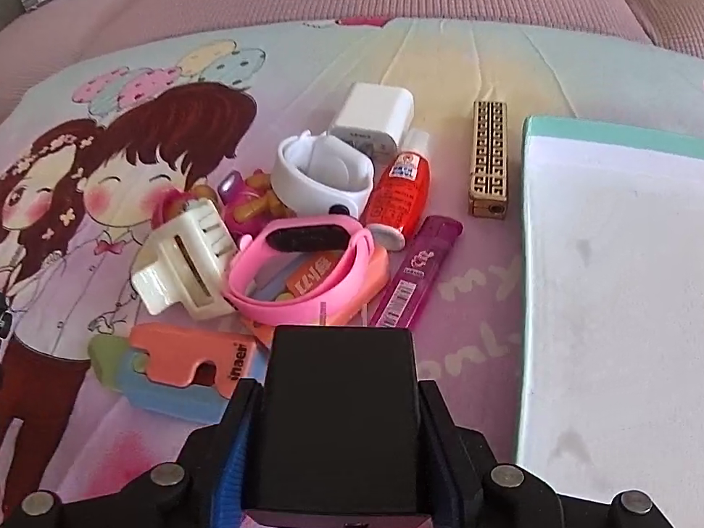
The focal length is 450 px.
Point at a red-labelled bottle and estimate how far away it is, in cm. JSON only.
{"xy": [405, 191], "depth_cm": 21.9}
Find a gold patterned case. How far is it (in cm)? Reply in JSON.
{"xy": [489, 158], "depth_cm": 22.3}
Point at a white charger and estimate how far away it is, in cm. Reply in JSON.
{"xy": [373, 111], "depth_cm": 24.6}
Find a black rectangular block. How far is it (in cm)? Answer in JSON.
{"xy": [342, 415], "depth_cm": 9.8}
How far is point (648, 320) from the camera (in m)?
0.17
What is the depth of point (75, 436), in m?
0.20
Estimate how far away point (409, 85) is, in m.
0.28
